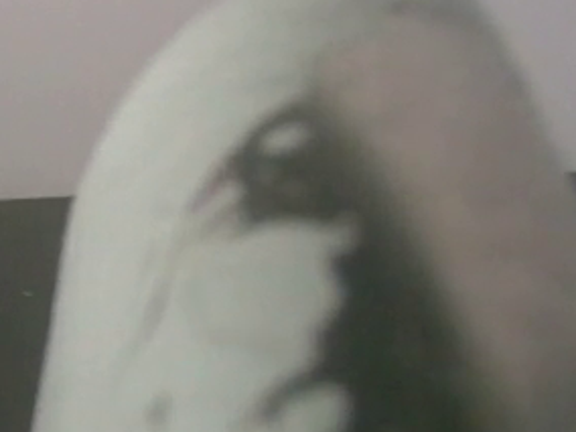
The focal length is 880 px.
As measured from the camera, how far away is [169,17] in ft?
1.941

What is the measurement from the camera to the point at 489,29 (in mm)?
534

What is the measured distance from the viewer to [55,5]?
0.613 metres

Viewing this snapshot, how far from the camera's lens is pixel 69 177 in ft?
2.374

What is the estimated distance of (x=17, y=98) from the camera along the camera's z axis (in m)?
0.683

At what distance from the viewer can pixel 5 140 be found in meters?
0.719
